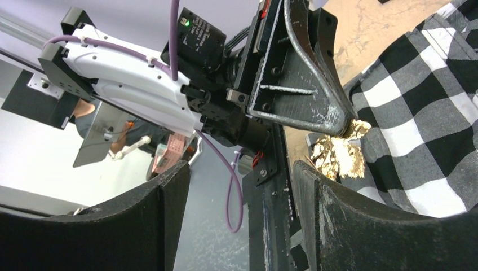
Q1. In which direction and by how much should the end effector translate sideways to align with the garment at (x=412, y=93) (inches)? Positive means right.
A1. +8.2

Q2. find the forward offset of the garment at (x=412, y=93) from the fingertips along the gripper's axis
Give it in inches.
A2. 5.8

